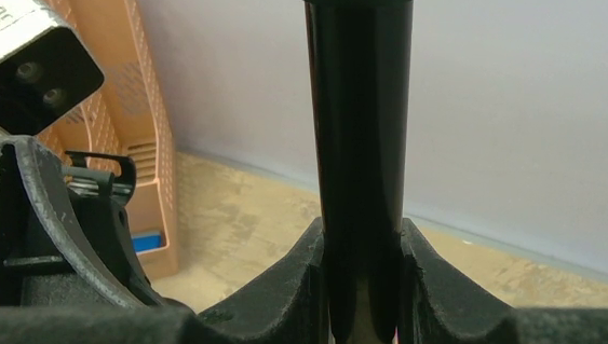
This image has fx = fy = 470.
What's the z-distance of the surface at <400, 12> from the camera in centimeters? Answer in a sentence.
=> Along the camera's viewing axis, the surface at <400, 12> is 7.5cm out.
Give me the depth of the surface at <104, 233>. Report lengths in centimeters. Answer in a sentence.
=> The distance between the camera and the surface at <104, 233> comes out to 19.9cm.
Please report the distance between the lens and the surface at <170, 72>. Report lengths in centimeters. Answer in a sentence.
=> The camera is separated from the surface at <170, 72> by 75.5cm.
